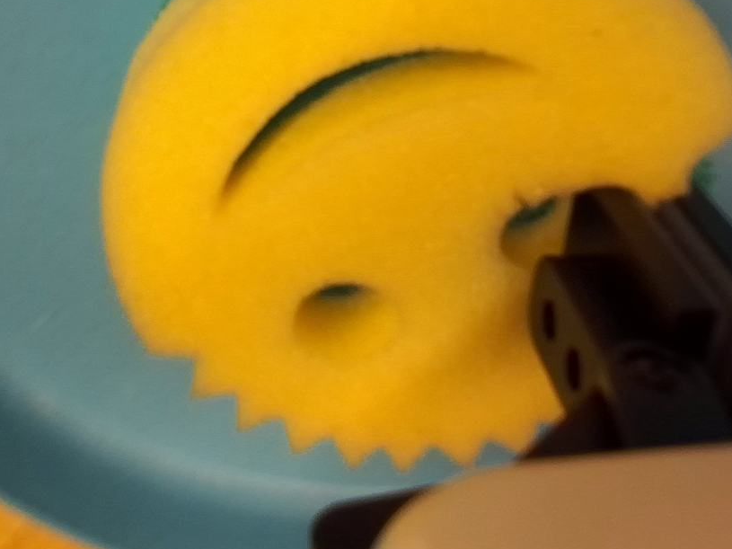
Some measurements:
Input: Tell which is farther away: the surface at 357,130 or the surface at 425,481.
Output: My answer is the surface at 425,481.
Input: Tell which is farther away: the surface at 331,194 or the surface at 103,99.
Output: My answer is the surface at 103,99.
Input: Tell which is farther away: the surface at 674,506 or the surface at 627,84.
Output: My answer is the surface at 627,84.
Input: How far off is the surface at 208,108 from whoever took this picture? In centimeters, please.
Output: It's about 13.5 centimeters away.
